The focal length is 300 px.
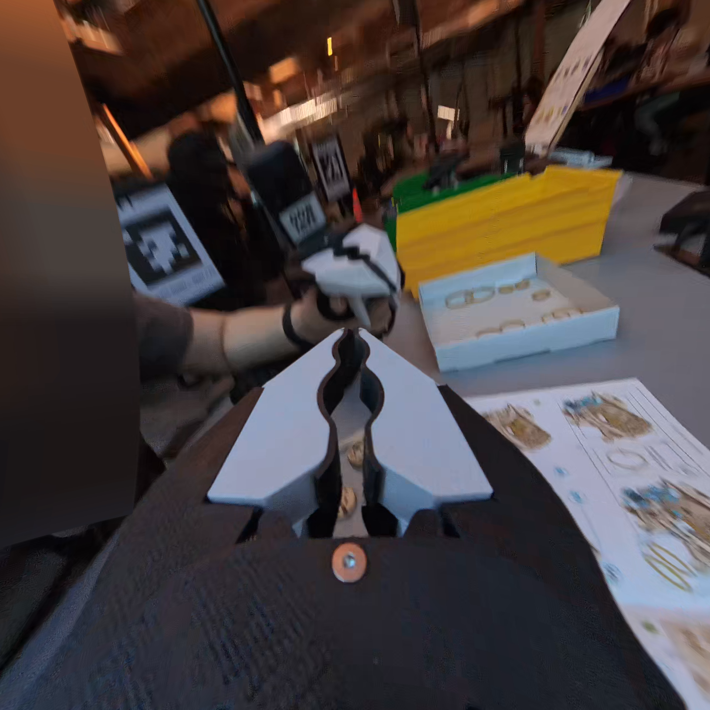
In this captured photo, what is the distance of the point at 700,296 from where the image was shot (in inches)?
11.63

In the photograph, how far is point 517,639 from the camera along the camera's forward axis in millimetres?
42

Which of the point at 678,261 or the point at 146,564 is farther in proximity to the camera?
the point at 678,261

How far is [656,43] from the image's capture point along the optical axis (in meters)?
2.98

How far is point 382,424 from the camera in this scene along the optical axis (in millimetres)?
82

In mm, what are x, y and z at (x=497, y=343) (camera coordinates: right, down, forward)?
(144, -11, 301)

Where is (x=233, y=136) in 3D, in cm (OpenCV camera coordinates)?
(-61.9, -111.7, 152.1)

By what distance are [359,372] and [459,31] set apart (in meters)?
6.75

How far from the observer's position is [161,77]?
3840 mm

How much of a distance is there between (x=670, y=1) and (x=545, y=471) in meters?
5.77

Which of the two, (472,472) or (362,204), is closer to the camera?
(472,472)

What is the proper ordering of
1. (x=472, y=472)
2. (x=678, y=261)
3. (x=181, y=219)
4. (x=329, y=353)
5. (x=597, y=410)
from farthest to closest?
(x=181, y=219) → (x=678, y=261) → (x=597, y=410) → (x=329, y=353) → (x=472, y=472)

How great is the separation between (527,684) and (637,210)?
0.72m

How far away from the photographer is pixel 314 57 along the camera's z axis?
13.483ft

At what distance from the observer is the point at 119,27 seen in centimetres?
343.4

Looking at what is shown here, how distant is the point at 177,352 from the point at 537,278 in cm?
51.6

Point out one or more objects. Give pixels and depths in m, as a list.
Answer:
- open instruction sheet (595, 480): 0.189 m
- white tray (519, 338): 0.295 m

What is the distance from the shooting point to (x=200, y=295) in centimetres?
82.8
